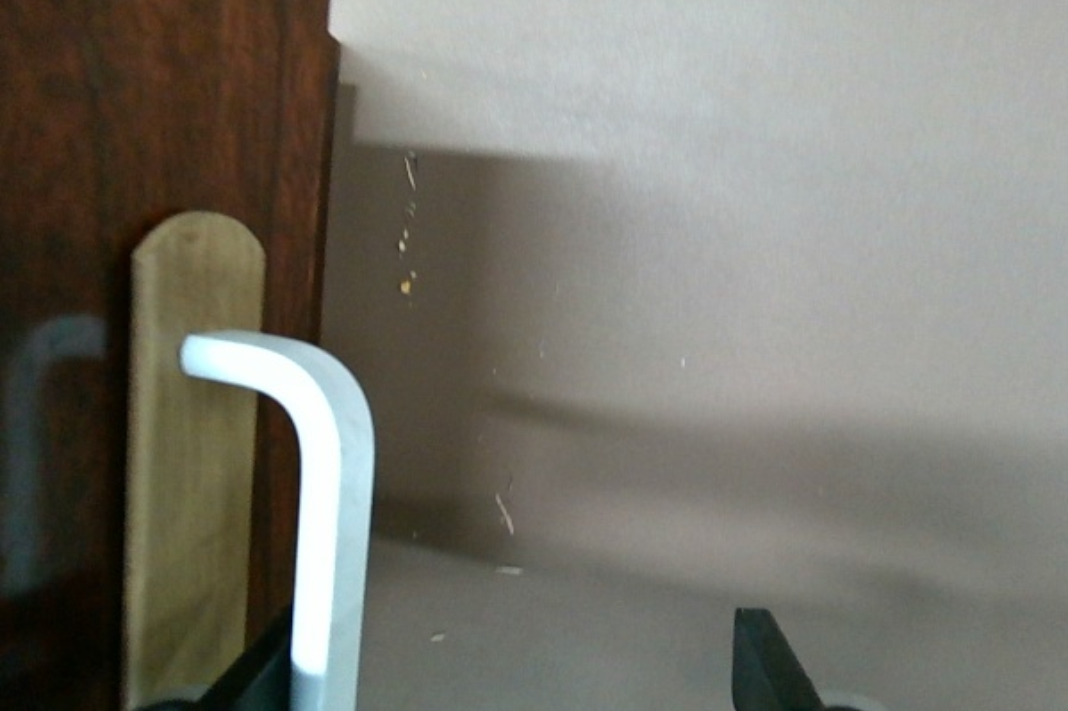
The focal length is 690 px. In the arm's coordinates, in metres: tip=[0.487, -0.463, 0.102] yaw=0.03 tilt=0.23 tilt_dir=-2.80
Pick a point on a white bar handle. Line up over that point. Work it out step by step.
White bar handle: at (303, 376)
Going straight down, the gripper lands at: (613, 475)
Offset right in the picture ~ -0.027 m
Offset up in the picture ~ 0.067 m
Picture right, in the arm's axes = (cos(yaw), sin(yaw)) = (cos(0.03), sin(0.03)) = (1.000, 0.030)
Picture up, in the arm's axes = (-sin(yaw), cos(yaw)) = (-0.030, 1.000)
Move = offset right * picture right + offset up * picture up = -0.027 * (1.000, 0.030) + 0.067 * (-0.030, 1.000) = (-0.029, 0.066) m
Goal = tip + move = (0.487, -0.463) + (-0.029, 0.066) = (0.458, -0.397) m
Distance to move = sqrt((-0.029)**2 + 0.066**2) = 0.072 m
Lined up before moving (within 0.02 m)? 0.072 >= 0.02, so no
